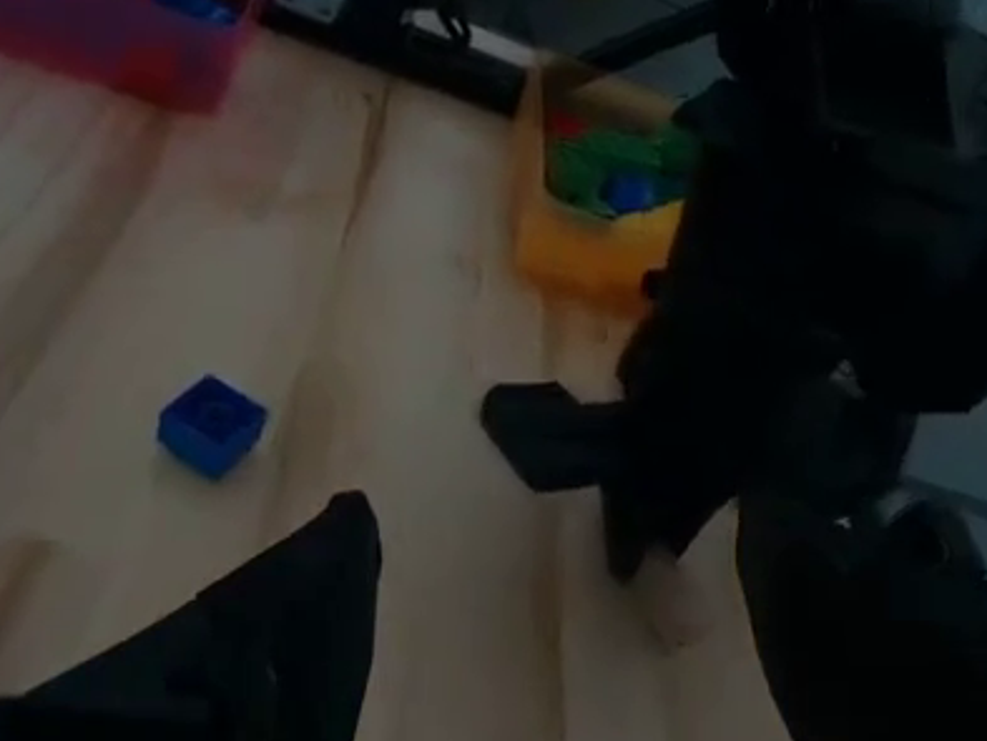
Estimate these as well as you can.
(1) Which border of the frame, right or left, lies furthest from the small blue studded brick at x=212, y=423?
Solution: right
(2) Which side edge, left or right, would the small blue studded brick at x=212, y=423 leave the frame through if it took the shortest horizontal path out?
Solution: left
